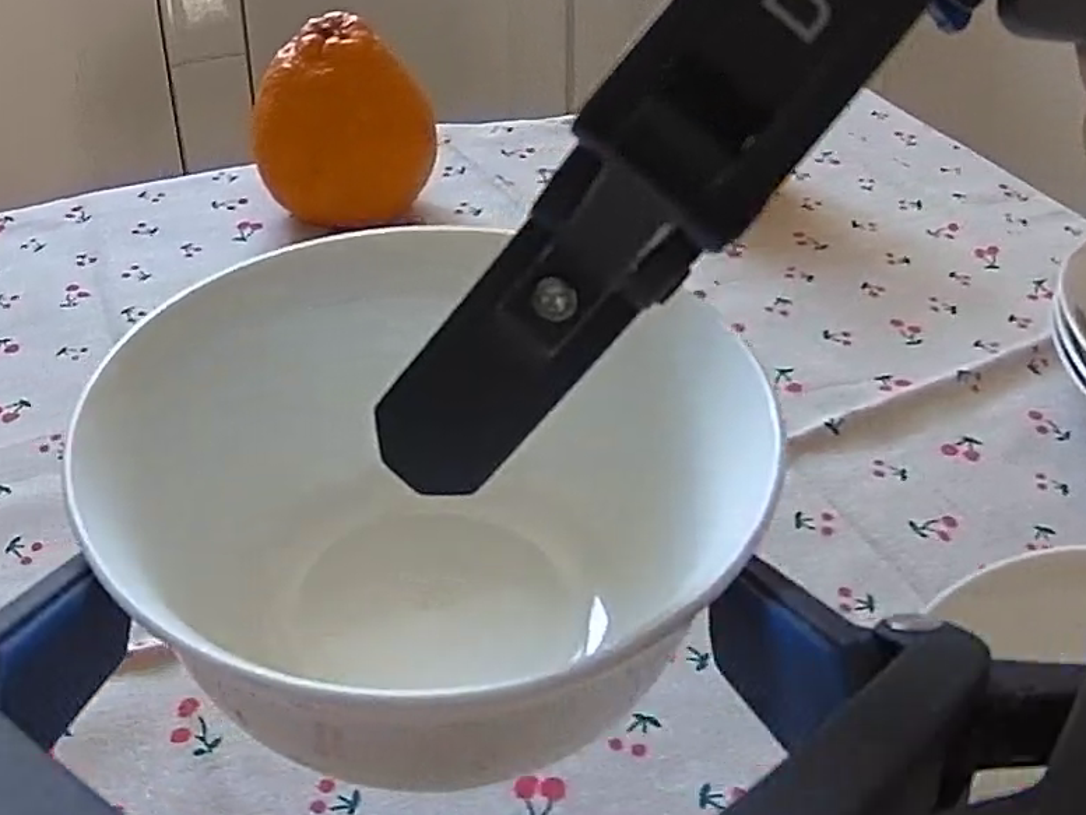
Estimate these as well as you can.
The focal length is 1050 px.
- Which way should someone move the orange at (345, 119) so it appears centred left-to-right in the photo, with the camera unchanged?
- Right.
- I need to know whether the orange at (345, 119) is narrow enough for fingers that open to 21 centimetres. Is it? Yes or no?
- Yes.
